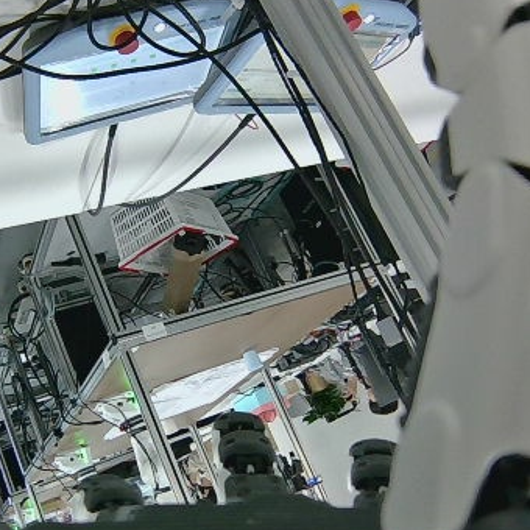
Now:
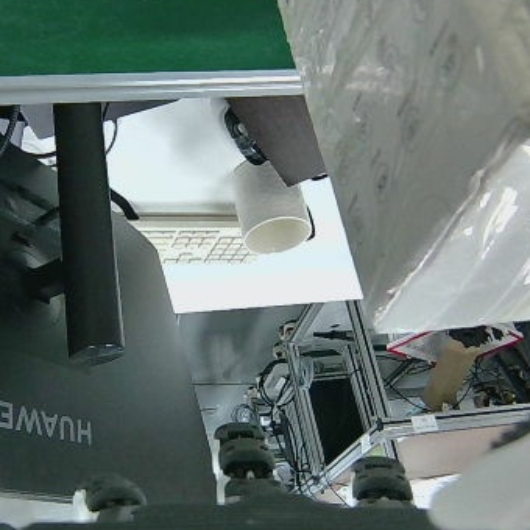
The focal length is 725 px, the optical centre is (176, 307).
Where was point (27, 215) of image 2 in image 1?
out of view
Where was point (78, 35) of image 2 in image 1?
out of view
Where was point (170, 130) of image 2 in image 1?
out of view
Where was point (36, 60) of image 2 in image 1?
out of view
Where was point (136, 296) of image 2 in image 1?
out of view
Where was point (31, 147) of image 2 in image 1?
out of view
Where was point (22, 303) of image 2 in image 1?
out of view
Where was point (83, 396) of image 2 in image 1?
out of view
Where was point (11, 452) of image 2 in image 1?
out of view
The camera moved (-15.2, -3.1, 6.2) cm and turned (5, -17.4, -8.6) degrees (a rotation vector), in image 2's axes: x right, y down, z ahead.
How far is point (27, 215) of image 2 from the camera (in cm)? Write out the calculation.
In image 1: out of view, so can't triangulate
Depth ≈ 61.0 cm
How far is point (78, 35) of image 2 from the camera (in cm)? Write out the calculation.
In image 1: out of view, so can't triangulate
Depth ≈ 28.8 cm
